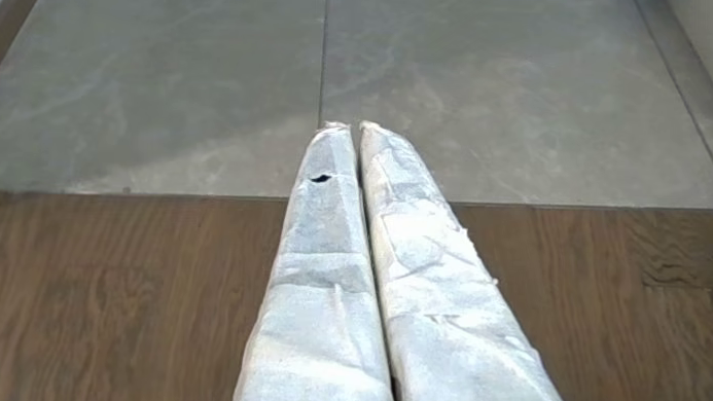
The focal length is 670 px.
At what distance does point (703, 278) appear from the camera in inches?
37.21

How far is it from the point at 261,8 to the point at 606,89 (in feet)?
2.174

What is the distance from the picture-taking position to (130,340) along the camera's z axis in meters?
0.839

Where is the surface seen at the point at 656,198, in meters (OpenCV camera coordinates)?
(0.440, -0.002, 1.034)

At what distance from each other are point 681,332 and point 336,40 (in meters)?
0.749

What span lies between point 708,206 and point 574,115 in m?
0.244

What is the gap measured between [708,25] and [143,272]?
3.422ft

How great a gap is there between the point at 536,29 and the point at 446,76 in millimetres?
240

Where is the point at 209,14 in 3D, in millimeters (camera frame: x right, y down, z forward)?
(-295, -369, 1307)

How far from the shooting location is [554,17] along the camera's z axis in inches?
52.42

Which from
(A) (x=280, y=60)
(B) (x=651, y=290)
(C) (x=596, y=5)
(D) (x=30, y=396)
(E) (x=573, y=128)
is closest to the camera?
(D) (x=30, y=396)

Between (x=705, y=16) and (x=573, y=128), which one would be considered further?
(x=705, y=16)

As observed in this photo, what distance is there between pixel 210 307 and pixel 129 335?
10.9cm

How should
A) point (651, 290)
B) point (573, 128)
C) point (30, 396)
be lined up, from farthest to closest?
1. point (573, 128)
2. point (651, 290)
3. point (30, 396)

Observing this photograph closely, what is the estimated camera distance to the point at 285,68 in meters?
1.204

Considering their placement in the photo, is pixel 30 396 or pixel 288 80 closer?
pixel 30 396

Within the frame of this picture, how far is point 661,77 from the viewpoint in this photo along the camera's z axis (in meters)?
1.220

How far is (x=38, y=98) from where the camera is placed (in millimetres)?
1129

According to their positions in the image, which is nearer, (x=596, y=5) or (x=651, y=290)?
(x=651, y=290)

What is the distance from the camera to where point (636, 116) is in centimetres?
115.3

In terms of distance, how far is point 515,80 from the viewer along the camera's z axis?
120.4 centimetres

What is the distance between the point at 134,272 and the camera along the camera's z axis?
0.905 metres

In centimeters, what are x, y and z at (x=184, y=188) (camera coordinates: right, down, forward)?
(-26.4, -1.7, 100.6)
